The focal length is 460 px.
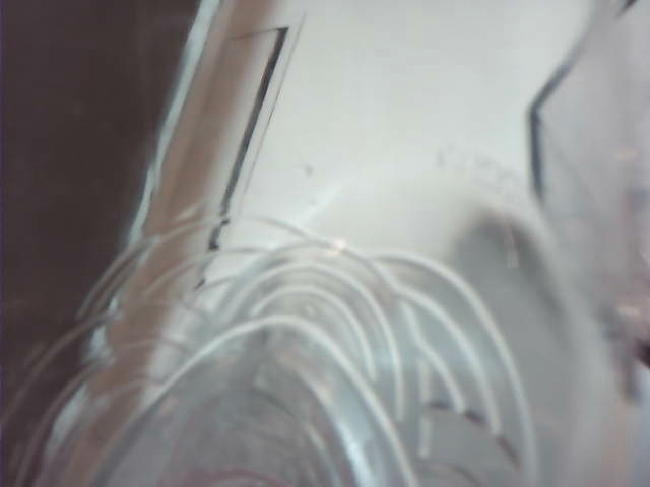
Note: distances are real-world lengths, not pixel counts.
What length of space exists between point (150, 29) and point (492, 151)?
1.119 ft

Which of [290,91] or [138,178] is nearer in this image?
[290,91]

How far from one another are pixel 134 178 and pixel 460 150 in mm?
323

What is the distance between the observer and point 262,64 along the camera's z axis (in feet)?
1.186

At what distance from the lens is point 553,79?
19.1 centimetres

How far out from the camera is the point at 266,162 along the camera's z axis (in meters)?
0.325

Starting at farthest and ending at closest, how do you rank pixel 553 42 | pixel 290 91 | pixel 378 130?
pixel 290 91
pixel 378 130
pixel 553 42

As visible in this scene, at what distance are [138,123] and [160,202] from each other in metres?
0.074

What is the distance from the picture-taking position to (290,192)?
29.7cm

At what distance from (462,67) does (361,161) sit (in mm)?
70

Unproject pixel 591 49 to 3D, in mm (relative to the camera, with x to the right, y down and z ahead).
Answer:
(102, -77, 182)

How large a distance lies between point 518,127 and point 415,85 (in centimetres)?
6.8

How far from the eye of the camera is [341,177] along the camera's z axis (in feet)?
0.876

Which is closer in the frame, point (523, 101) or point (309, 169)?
point (523, 101)

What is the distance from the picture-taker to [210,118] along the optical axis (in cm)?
40.1

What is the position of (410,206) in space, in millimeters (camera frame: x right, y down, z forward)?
(38, -19, 226)

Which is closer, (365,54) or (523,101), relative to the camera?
(523,101)

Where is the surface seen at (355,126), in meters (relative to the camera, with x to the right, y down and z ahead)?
(0.013, -0.069, 0.269)

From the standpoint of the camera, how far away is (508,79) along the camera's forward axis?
205 millimetres

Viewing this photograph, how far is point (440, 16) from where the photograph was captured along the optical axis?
0.243 metres

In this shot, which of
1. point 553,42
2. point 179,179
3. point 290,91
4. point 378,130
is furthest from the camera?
point 179,179

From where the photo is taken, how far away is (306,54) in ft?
1.062
